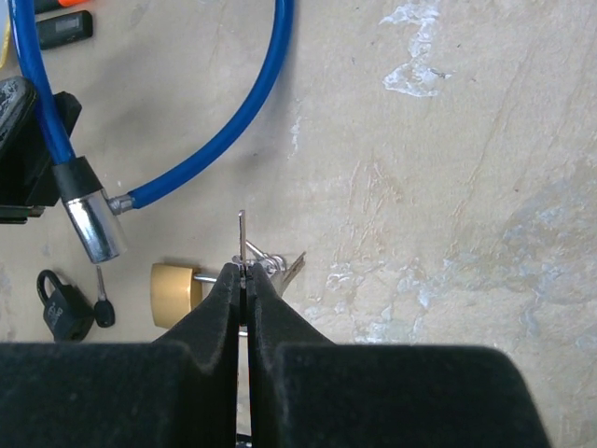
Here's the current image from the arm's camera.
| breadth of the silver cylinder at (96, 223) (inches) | 0.9 |
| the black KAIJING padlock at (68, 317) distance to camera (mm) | 412 |
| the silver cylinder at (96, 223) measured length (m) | 0.037 |
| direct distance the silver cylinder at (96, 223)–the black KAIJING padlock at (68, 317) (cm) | 23.2 |
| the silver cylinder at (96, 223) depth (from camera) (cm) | 22.5 |
